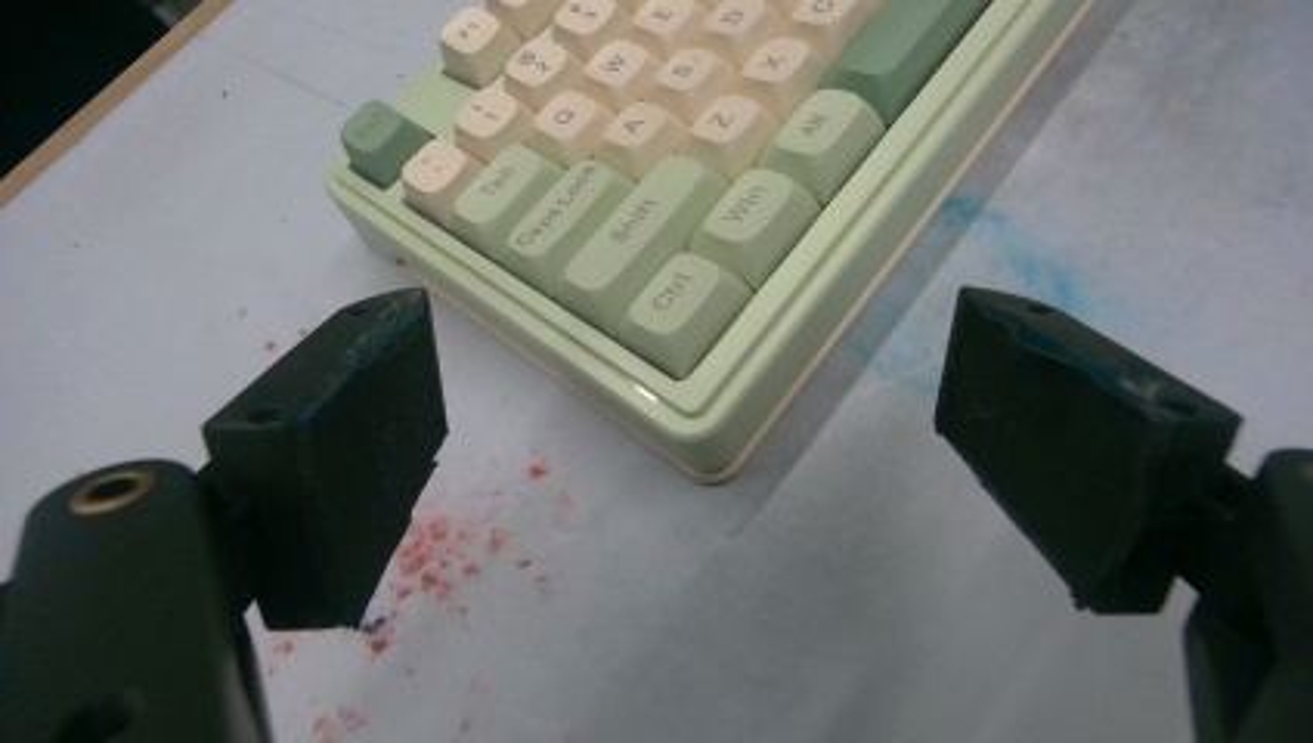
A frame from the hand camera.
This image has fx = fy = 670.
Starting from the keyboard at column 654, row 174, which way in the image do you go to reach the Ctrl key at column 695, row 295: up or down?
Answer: Down
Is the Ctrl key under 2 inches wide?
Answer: Yes
